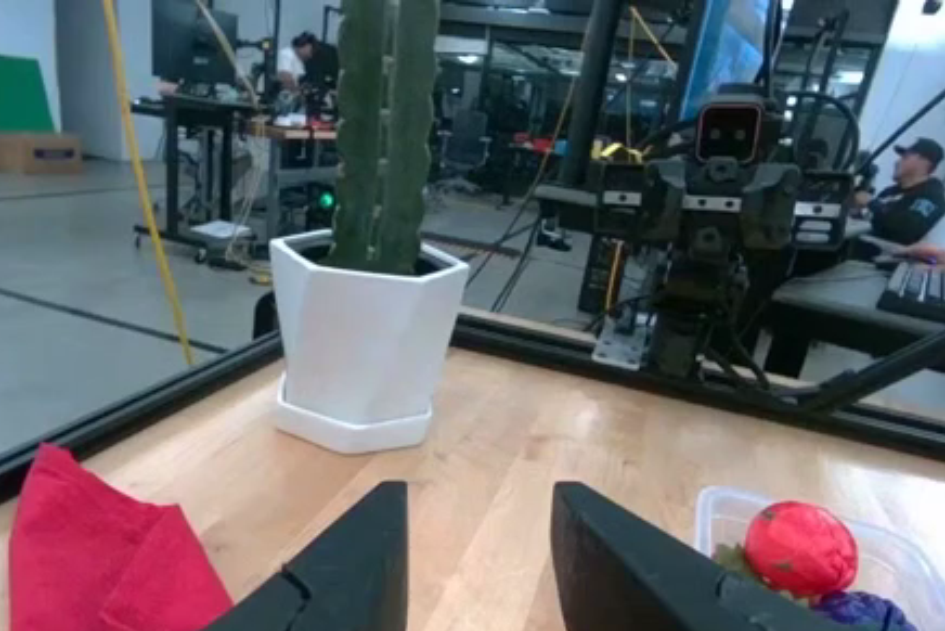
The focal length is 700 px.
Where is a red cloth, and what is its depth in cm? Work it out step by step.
Pixel: (115, 582)
Edges: (9, 551), (204, 551)
Apparent size = 204 − 9 = 195 px
Actual size ≈ 9.2 cm
Depth = focal length × actual size ÷ apparent size = 700 × 9.2 ÷ 195 = 33.0 cm
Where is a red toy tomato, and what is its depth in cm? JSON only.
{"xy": [798, 543], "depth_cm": 36.4}
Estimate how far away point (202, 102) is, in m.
4.076
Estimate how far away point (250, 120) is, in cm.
403.0
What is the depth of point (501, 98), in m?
4.096
